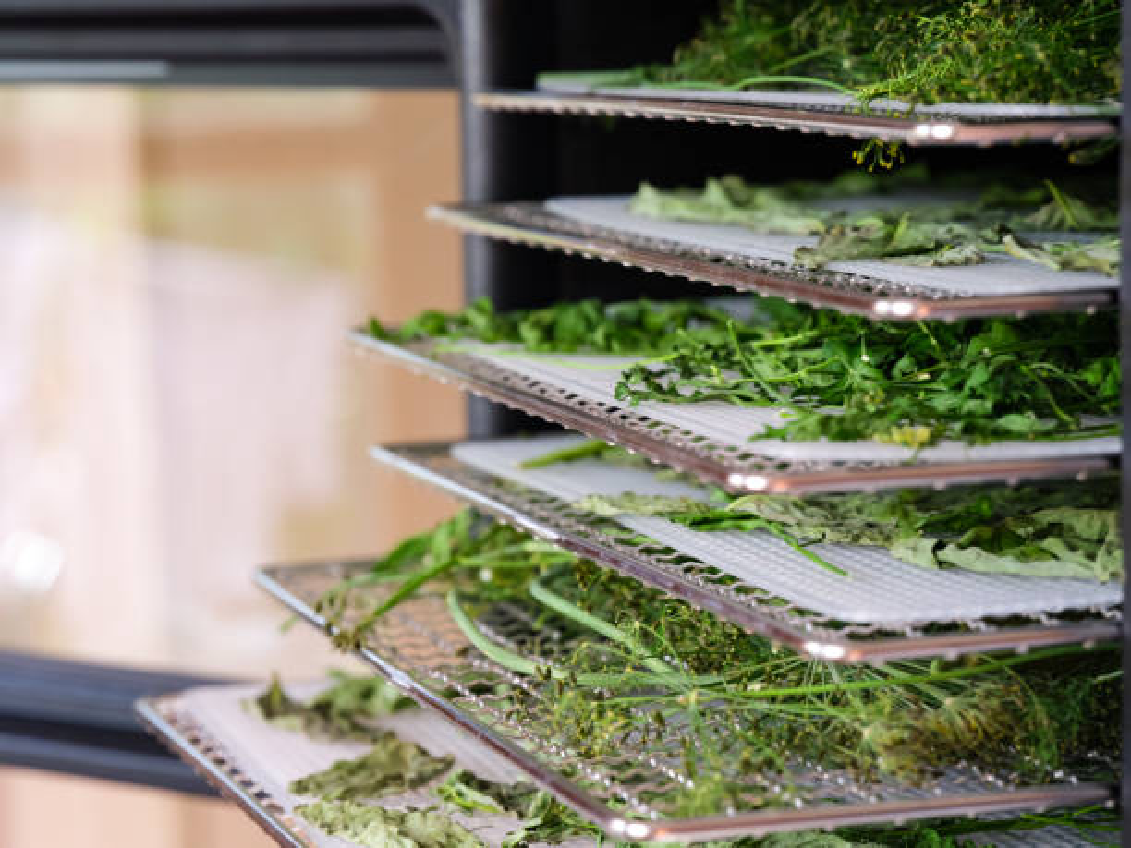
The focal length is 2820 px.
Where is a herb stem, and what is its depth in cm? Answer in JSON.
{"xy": [597, 627], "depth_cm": 118.0}
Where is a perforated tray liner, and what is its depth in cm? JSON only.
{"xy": [786, 568], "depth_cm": 109.1}
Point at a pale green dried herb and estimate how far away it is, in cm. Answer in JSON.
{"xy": [331, 708], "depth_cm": 136.1}
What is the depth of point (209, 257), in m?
1.824
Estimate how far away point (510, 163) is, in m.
1.397
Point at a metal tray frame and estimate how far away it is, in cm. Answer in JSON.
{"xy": [710, 451], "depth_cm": 105.3}
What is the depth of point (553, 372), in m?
1.233
